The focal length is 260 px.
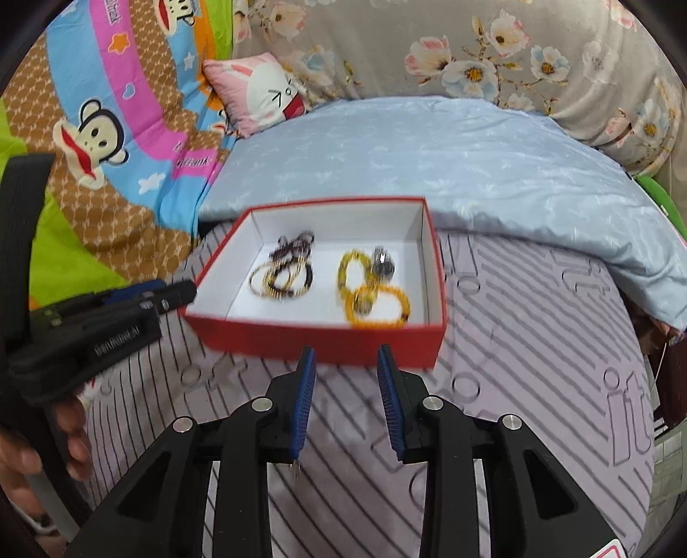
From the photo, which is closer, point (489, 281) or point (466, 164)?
point (489, 281)

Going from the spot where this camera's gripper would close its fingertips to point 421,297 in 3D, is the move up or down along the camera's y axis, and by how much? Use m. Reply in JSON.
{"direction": "up", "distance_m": 0.028}

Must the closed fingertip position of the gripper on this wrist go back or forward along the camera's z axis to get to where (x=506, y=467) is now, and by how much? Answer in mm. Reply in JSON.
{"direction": "back", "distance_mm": 80}

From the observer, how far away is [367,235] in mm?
337

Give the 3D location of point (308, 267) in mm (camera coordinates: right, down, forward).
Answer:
(-44, -26, 318)

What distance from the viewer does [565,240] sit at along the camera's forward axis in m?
0.28

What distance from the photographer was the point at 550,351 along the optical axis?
19.7 centimetres

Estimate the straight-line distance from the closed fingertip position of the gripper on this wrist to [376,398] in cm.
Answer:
9.5

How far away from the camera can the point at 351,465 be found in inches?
6.68

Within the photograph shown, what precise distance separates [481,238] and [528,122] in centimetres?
78.2

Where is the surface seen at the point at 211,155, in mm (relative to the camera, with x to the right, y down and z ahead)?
(-316, -317, 516)

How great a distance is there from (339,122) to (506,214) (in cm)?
60.0

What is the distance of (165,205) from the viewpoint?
1.369 ft

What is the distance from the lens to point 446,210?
318mm

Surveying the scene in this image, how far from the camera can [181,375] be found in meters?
0.24

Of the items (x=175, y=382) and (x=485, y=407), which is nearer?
(x=485, y=407)

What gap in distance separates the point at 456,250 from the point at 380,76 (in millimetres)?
895

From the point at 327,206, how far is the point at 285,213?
58 mm

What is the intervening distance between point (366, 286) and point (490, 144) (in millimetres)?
512

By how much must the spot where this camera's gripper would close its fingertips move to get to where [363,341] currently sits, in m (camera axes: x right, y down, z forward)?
(0.012, 0.002, 0.060)

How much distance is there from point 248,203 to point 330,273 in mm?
200

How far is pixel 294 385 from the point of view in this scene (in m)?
0.09

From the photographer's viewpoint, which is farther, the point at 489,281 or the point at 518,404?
the point at 489,281

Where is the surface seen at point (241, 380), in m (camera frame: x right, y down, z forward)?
(-0.098, 0.088, 0.230)

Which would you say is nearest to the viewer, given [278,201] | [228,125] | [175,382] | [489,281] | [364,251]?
[175,382]

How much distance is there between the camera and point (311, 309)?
0.28 meters

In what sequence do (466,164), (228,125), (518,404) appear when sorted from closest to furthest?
(518,404)
(466,164)
(228,125)
